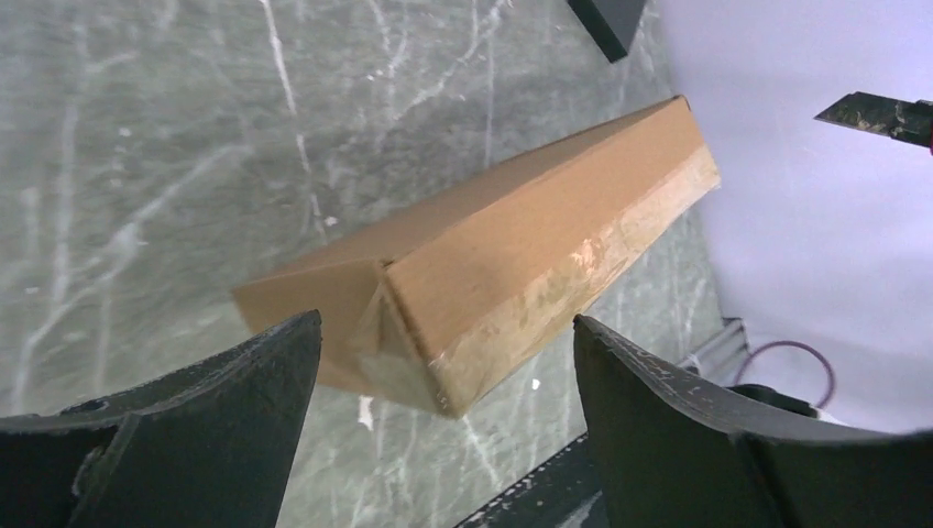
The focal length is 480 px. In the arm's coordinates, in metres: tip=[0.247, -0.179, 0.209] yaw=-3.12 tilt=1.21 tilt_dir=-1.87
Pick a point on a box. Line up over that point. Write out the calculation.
Box: pixel (454, 285)
Spot straight below the gripper: (423, 325)
Offset right in the image ~ 0.013 m
Offset up in the image ~ 0.015 m
Image right, in the arm's axes = (cos(yaw), sin(yaw)) = (cos(-3.12), sin(-3.12)) = (-1.000, -0.022)
Image up, in the arm's axes = (-sin(yaw), cos(yaw)) = (0.022, -1.000)
Move = offset right * image right + offset up * image up = 0.013 * (-1.000, -0.022) + 0.015 * (0.022, -1.000) = (-0.013, -0.015) m
New position = tip + move = (0.247, -0.179) + (-0.013, -0.015) = (0.234, -0.194) m
Length of the move = sqrt((-0.013)**2 + (-0.015)**2) = 0.01985 m
Lined up before the move (within 0.02 m)? 0.01985 < 0.02, so yes
